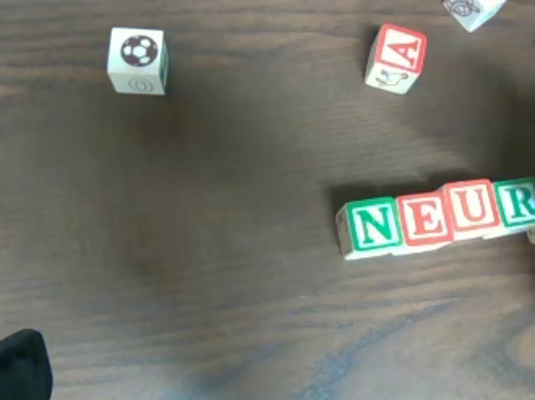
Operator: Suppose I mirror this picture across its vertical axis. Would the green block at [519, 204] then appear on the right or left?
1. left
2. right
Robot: 1.
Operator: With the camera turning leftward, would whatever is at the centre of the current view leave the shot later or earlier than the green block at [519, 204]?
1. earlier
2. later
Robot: 2.
